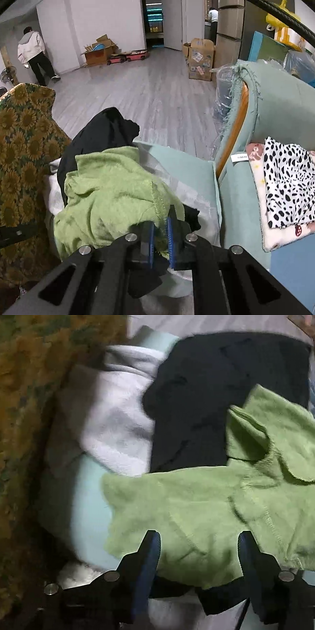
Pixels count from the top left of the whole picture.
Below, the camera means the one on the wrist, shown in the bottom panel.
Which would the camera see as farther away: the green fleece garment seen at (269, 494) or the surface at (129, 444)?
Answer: the surface at (129, 444)
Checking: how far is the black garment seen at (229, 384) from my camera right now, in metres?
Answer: around 0.192 metres
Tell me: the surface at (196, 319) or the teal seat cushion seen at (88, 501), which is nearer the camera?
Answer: the teal seat cushion seen at (88, 501)
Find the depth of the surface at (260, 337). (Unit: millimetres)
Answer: around 189 millimetres
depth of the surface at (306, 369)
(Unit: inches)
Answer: around 6.8 inches
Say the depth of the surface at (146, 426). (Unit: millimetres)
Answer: around 261 millimetres
